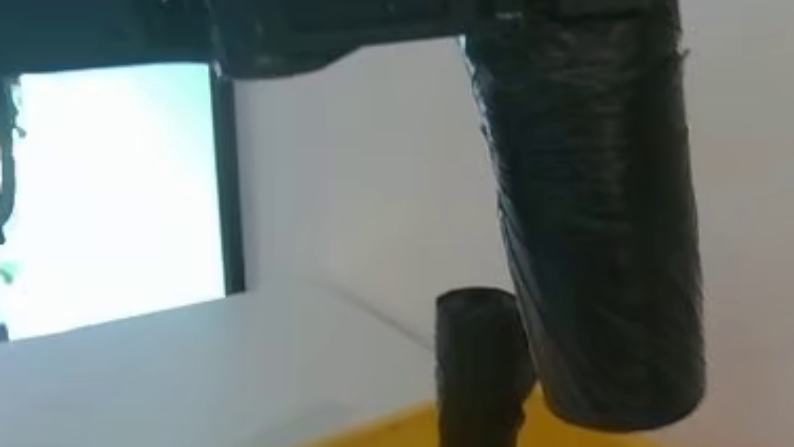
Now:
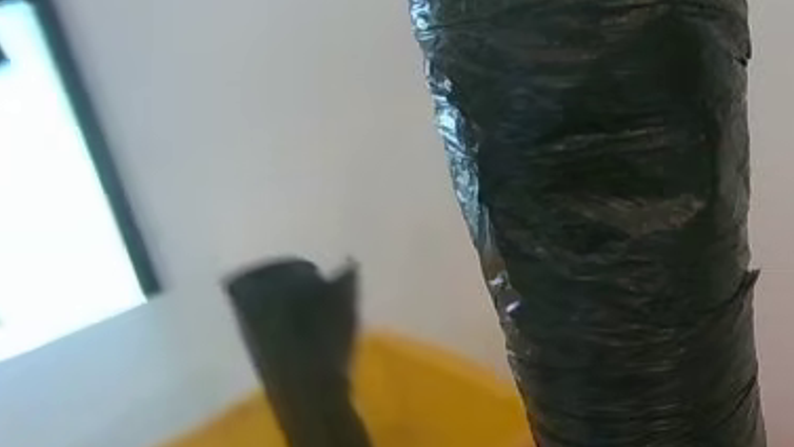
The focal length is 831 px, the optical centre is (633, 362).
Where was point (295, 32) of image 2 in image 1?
hidden
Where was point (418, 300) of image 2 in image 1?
hidden
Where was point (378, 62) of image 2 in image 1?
hidden
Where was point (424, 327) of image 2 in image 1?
hidden
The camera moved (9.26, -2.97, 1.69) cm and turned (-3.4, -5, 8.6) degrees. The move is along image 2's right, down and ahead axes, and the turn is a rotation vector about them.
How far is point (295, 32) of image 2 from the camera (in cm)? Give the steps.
Same point in image 1: hidden, so can't triangulate
Estimated depth ~ 60.7 cm
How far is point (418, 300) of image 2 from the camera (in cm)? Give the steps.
Same point in image 1: hidden, so can't triangulate
Estimated depth ~ 68.3 cm
